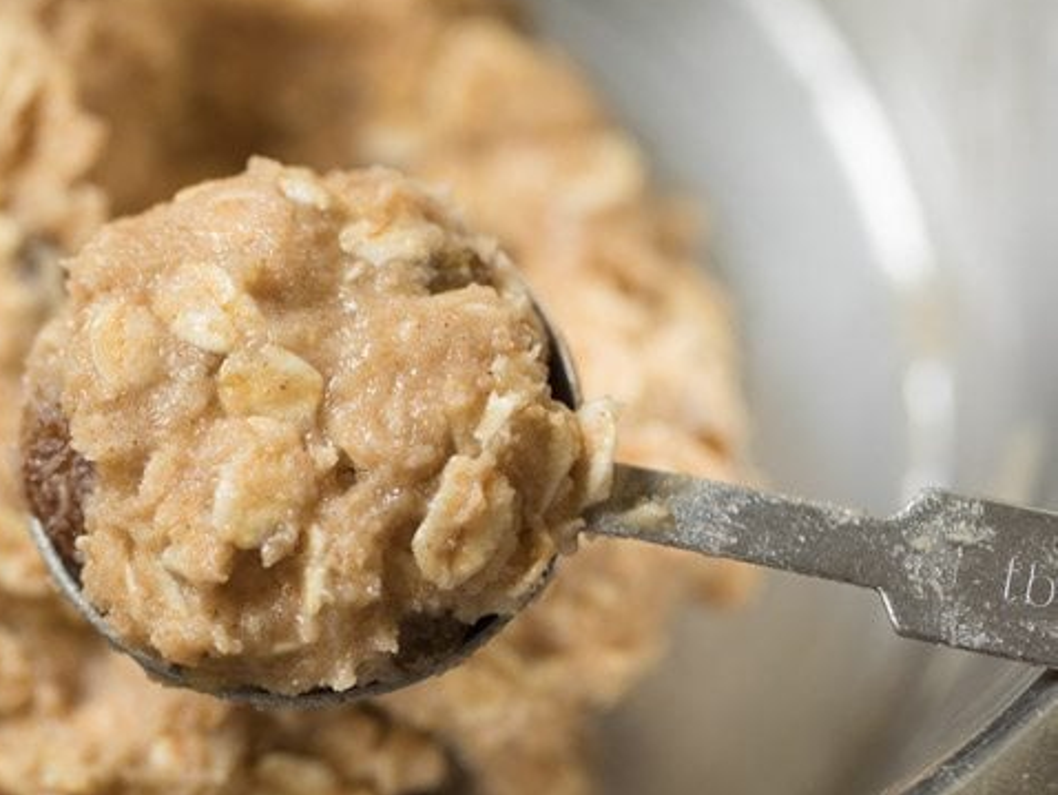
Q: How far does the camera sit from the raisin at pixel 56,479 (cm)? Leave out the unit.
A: 22.5
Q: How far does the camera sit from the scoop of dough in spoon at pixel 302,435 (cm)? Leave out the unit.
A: 21.6
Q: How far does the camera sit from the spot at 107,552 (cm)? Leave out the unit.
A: 21.9
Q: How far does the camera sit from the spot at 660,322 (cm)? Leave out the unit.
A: 29.7
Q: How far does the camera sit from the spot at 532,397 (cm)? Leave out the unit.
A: 21.4
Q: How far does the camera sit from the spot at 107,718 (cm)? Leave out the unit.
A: 24.9
